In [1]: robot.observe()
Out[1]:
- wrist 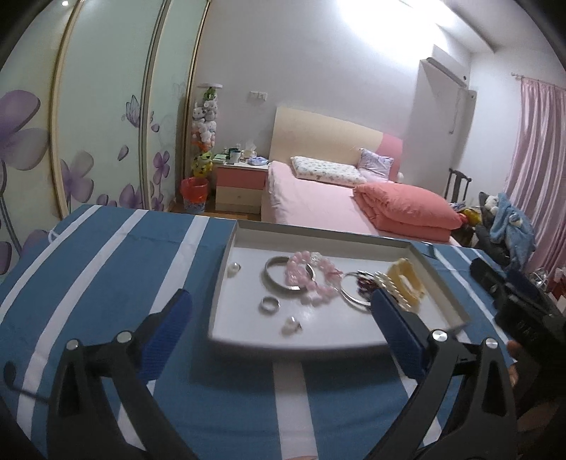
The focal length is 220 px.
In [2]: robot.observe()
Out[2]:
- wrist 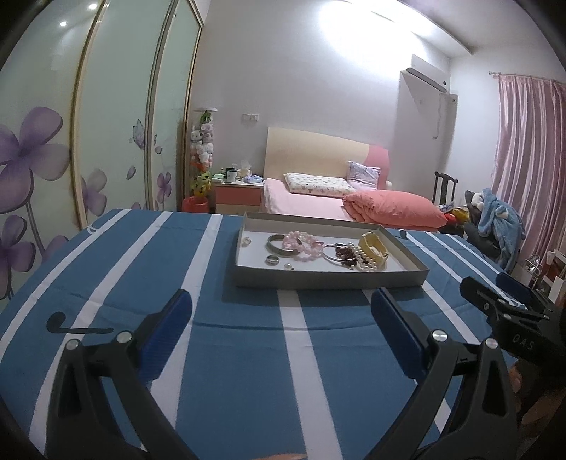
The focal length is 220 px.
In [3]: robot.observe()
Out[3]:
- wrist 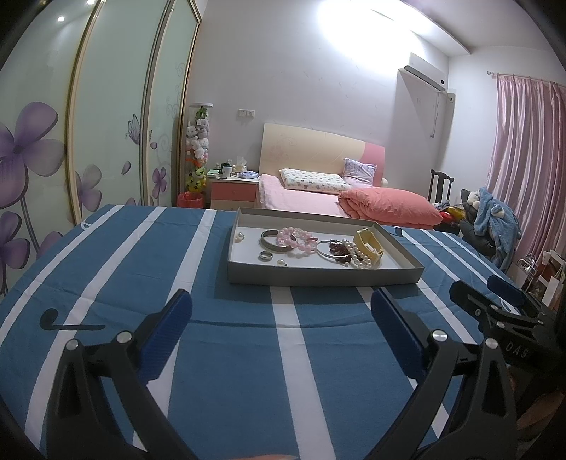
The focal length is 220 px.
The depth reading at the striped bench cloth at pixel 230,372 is 0.16 m.
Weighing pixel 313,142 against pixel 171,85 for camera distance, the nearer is pixel 171,85.
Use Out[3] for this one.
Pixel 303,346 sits 0.20 m from the camera.
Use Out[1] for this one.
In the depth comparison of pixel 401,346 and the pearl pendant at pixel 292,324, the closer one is pixel 401,346.
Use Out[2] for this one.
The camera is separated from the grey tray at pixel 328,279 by 0.29 m.
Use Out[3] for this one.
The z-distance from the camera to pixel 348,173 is 2.27 m.
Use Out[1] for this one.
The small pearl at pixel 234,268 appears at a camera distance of 0.27 m.
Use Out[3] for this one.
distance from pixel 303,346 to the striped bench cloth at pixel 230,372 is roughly 0.08 m
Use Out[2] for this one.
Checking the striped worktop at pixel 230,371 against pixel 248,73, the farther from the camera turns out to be pixel 248,73.
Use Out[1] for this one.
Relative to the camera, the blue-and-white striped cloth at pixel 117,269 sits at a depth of 0.22 m.
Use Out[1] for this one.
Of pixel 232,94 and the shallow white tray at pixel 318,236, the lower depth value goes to the shallow white tray at pixel 318,236.
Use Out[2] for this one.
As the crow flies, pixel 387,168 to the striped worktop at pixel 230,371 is 2.72 m.
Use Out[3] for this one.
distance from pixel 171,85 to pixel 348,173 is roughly 2.02 m
